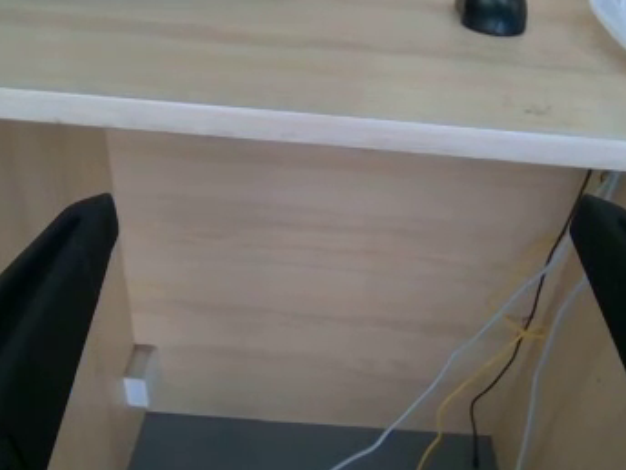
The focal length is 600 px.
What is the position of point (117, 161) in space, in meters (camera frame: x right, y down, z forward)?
(-0.284, -0.106, 0.848)

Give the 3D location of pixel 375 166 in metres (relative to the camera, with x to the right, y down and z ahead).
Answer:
(0.087, -0.097, 0.849)

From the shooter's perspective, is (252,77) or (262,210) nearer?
(252,77)

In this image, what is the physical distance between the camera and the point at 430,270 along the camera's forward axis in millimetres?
963

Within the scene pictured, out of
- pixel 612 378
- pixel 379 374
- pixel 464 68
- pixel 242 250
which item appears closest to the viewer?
pixel 464 68

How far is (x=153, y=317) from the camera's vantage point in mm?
1055

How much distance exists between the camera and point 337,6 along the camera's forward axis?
1.590 feet

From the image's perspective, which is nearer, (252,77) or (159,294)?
(252,77)

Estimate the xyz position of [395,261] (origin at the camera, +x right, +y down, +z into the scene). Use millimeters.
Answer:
(130, 43, 956)

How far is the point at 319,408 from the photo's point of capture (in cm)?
119.8

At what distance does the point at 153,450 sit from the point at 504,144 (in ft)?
3.324

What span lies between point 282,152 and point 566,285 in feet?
1.607

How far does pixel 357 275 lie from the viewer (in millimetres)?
978

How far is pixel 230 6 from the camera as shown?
1.534 feet

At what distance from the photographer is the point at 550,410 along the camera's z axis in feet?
3.223

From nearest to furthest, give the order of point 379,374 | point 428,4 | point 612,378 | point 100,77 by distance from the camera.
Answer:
point 100,77, point 428,4, point 612,378, point 379,374

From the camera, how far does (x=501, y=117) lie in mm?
349

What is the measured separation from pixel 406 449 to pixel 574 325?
432mm

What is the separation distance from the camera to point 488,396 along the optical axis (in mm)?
1128

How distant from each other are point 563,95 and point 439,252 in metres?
0.574

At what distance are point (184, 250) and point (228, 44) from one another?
590 mm

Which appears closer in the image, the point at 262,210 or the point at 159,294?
the point at 262,210

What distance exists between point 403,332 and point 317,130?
0.768 metres
